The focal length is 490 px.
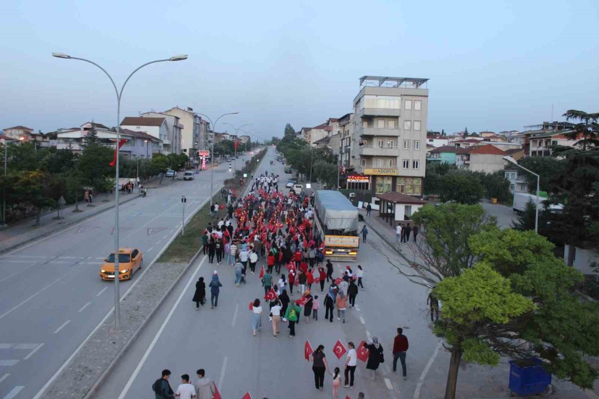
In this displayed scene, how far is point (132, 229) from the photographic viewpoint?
33531mm

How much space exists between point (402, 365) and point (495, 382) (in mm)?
2262

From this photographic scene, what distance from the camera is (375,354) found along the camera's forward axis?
1184cm

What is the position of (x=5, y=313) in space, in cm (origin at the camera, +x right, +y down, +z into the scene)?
(-945, 366, 1567)

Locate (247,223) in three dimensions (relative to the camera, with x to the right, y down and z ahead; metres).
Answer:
(-3.67, 1.66, 34.19)

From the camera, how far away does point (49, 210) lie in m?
38.8

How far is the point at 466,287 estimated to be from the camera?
872 cm

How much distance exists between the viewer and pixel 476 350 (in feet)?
29.1

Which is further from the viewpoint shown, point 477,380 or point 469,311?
point 477,380

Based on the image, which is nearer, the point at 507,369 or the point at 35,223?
the point at 507,369

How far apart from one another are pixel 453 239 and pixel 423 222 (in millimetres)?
980

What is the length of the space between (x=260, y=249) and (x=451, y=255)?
14049mm

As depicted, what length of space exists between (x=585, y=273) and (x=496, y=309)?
17.7 m

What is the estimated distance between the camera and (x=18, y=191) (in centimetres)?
3017

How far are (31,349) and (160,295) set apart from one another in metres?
5.51

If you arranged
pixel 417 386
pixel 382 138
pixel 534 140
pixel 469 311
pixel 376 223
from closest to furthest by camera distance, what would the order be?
1. pixel 469 311
2. pixel 417 386
3. pixel 376 223
4. pixel 382 138
5. pixel 534 140

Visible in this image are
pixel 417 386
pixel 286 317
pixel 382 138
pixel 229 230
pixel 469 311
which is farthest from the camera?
pixel 382 138

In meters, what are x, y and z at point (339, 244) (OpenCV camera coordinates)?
(2.10, 2.38, 25.69)

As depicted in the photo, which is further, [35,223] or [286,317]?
[35,223]

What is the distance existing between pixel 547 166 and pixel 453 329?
56161 millimetres

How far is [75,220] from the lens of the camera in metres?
35.8

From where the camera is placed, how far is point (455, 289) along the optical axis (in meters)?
8.80

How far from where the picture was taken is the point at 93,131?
71062 millimetres
